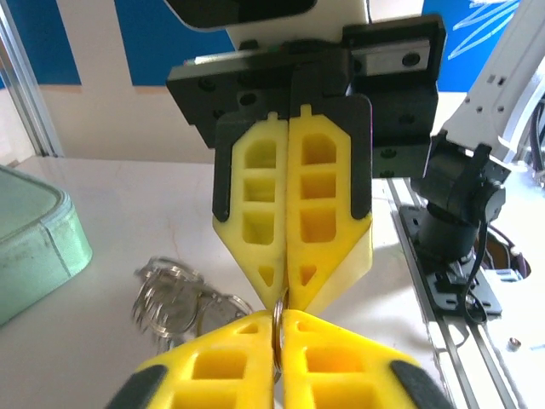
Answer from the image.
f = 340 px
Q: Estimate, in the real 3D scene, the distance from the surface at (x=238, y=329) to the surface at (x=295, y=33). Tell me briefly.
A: Estimated: 103 mm.
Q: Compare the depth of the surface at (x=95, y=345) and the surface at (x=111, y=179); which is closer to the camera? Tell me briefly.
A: That's the surface at (x=95, y=345).
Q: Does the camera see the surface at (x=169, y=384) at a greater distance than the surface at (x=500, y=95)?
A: no
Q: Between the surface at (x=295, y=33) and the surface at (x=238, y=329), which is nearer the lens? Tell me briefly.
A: The closer one is the surface at (x=238, y=329).
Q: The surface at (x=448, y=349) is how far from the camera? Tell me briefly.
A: About 315 mm from the camera.
